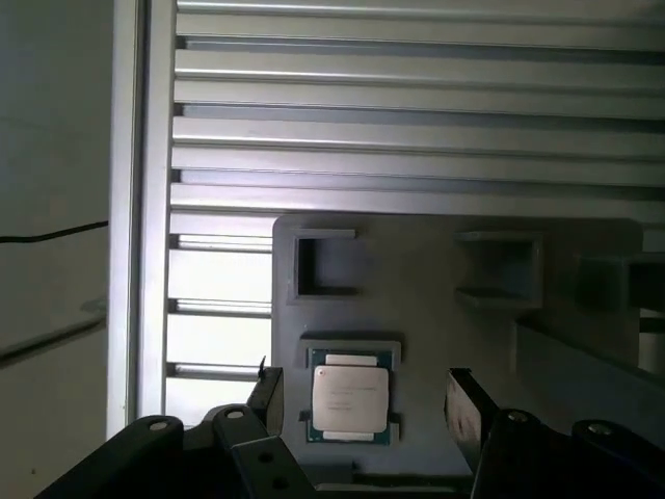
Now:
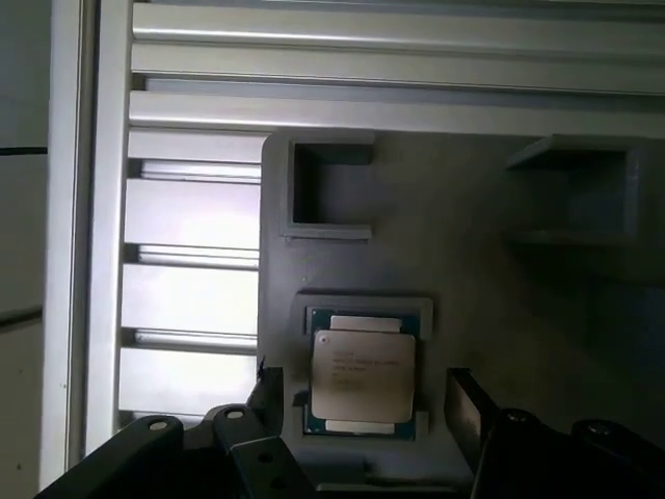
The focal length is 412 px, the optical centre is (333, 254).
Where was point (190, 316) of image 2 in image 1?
[219, 353]
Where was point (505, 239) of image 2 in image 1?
[455, 294]
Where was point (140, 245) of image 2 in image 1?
[179, 299]
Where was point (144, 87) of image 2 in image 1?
[180, 179]
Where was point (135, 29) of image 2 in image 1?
[174, 136]
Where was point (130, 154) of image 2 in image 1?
[171, 231]
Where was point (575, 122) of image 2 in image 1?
[507, 204]
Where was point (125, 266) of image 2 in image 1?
[169, 316]
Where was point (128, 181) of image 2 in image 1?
[170, 251]
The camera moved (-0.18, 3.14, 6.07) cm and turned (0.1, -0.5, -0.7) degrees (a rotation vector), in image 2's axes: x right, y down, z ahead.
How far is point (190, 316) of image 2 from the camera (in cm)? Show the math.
In image 1: (219, 353)
Lens distortion: small
Corrected for the turn = (219, 353) rotated by (-0.1, 0.5, 0.7) degrees = (222, 352)
Parallax in y = 352 - 316 = 36 px
Pixels from centre = 352 - 254 = 98 px
Depth = (focal length * move down - pixels from centre * move ahead) / parallax = (412 * 3.14 - 98 * 6.07) / 36 = (1293.68 - 594.86) / 36 = 698.82 / 36 = 19.4 cm
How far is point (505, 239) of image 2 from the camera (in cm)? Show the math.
In image 1: (455, 294)
Lens distortion: small
Corrected for the turn = (455, 294) rotated by (-0.1, 0.5, 0.7) degrees = (458, 296)
Parallax in y = 296 - 239 = 57 px
Pixels from centre = 296 - 254 = 42 px
Depth = (focal length * move down - pixels from centre * move ahead) / parallax = (412 * 3.14 - 42 * 6.07) / 57 = (1293.68 - 254.94) / 57 = 1038.74 / 57 = 18.2 cm
